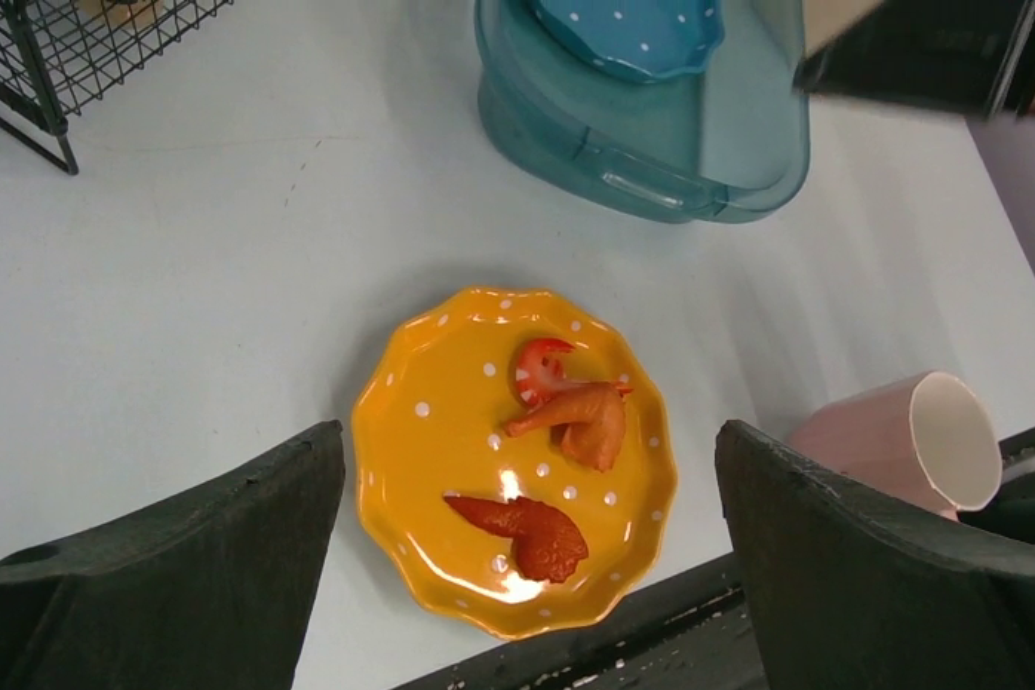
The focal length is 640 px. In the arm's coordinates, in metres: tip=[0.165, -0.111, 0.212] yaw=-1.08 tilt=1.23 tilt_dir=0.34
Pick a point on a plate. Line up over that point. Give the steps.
Plate: pixel (436, 404)
Spot straight below the gripper: (374, 509)
Error right in the picture ≈ 0.031 m
Error up in the picture ≈ 0.060 m
Picture right, in the arm's axes = (cos(yaw), sin(yaw)) = (cos(-1.08), sin(-1.08)) = (0.471, -0.882)
Picture up, in the arm's axes = (-sin(yaw), cos(yaw)) = (0.882, 0.471)
Move = error right × picture right + error up × picture up = 0.031 × (0.471, -0.882) + 0.060 × (0.882, 0.471) = (0.068, 0.001) m
Goal = tip + move = (0.165, -0.111) + (0.068, 0.001) = (0.233, -0.110) m
Length of the move = √(0.068² + 0.001²) = 0.068 m
Already lined up (within 0.02 m)? 0.068 ≥ 0.02, so no
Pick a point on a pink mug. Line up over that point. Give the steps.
Pink mug: pixel (903, 437)
Spot straight below the gripper: (374, 509)
Error right in the picture ≈ 0.287 m
Error up in the picture ≈ 0.045 m
Picture right, in the arm's axes = (cos(yaw), sin(yaw)) = (cos(-1.08), sin(-1.08)) = (0.471, -0.882)
Picture up, in the arm's axes = (-sin(yaw), cos(yaw)) = (0.882, 0.471)
Move = error right × picture right + error up × picture up = 0.287 × (0.471, -0.882) + 0.045 × (0.882, 0.471) = (0.175, -0.232) m
Goal = tip + move = (0.165, -0.111) + (0.175, -0.232) = (0.340, -0.343) m
Length of the move = √(0.175² + (-0.232)²) = 0.291 m
Already lined up (within 0.02 m)? 0.291 ≥ 0.02, so no
